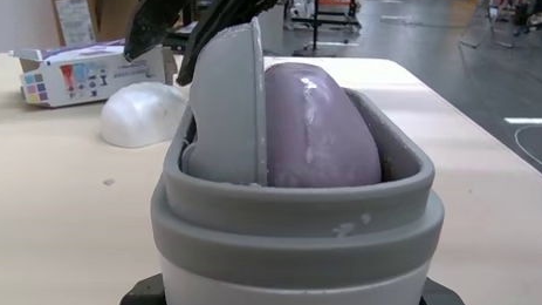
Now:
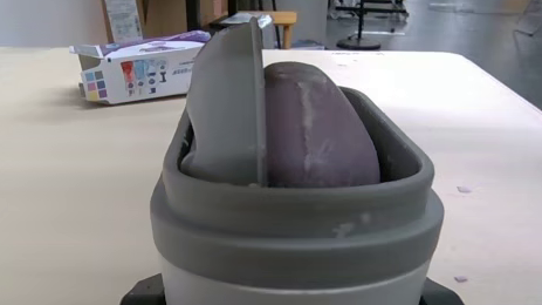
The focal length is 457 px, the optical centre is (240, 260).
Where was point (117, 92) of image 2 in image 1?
[58, 94]
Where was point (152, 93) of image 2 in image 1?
[93, 96]
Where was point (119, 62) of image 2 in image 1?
[59, 66]
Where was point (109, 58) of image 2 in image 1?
[48, 61]
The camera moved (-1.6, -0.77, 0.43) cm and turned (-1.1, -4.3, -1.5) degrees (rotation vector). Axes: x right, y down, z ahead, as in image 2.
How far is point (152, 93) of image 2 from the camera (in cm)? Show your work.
Match in image 1: (93, 96)
Lens distortion: small
With the camera's turn undone = (93, 96) rotated by (1.1, 4.3, 1.5) degrees = (133, 86)
Disparity in x = 133 - 152 = -19 px
Pixels from centre = 133 - 240 = -107 px
Depth = (focal length · move right - pixels from centre · move ahead) / disparity = (457 · (-1.6) - (-107) · 0.43) / (-19) = (-731.2 - (-46.01)) / (-19) = -685.19 / (-19) = 36.1 cm
